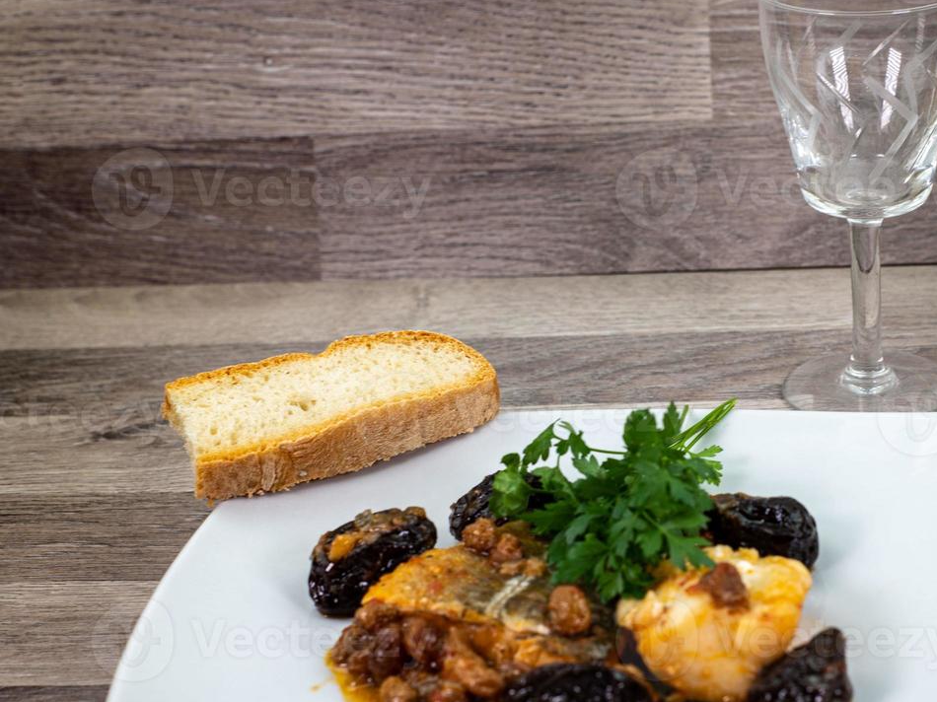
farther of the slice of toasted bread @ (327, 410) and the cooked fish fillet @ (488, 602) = The slice of toasted bread.
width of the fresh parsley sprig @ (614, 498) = 6.9 centimetres.
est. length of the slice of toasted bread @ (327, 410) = 11.2 centimetres.
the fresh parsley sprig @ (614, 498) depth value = 64.9 centimetres.
